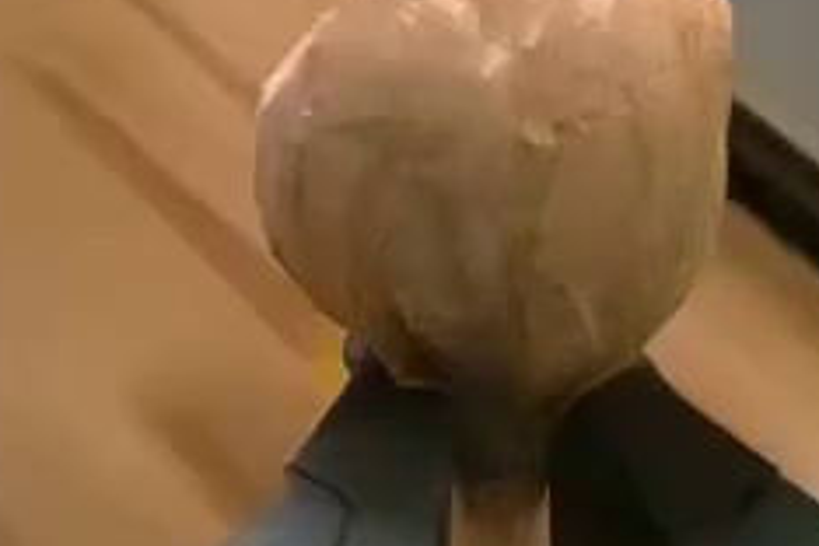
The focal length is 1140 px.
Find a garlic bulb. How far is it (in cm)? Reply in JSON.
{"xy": [491, 117], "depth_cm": 8.6}
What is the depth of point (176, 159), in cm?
33.9
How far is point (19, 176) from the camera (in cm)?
32.7
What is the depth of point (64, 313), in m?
0.304
